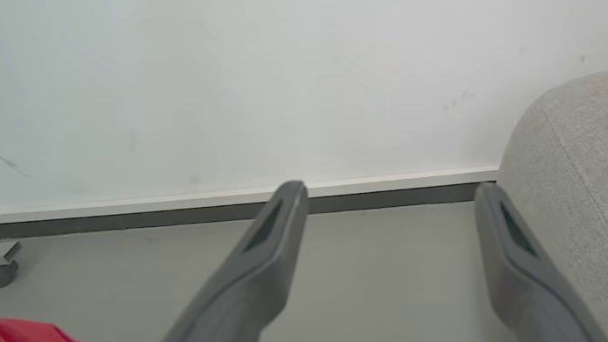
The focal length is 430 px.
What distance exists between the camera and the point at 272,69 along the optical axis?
0.70 metres

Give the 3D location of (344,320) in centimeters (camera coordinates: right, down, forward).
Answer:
(5.8, 22.1, 63.4)

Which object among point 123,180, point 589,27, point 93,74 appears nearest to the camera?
point 589,27

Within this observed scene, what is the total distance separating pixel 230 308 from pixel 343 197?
0.74 meters

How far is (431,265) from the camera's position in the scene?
2.200 feet

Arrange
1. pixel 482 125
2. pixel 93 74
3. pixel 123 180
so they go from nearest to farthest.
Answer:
pixel 482 125 → pixel 93 74 → pixel 123 180

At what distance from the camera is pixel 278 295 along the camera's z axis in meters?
0.09

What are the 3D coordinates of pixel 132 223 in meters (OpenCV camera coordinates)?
(-0.340, 0.106, 0.952)

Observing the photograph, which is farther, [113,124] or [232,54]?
[113,124]

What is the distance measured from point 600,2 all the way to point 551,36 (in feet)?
0.26

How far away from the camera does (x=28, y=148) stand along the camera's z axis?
897mm

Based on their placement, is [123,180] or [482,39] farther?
[123,180]

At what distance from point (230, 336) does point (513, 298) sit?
0.05m

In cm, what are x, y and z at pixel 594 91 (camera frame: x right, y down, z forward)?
(25.6, -7.2, 33.8)

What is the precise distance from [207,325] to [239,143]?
726mm

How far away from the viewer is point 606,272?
0.729 feet

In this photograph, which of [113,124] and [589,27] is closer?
[589,27]

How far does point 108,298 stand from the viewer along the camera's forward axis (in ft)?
2.66

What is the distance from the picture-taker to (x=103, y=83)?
779 millimetres

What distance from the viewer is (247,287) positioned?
0.272 ft

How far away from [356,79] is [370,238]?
0.923 ft

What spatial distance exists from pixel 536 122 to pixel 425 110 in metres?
0.31

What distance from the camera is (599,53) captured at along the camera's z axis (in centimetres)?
55.8
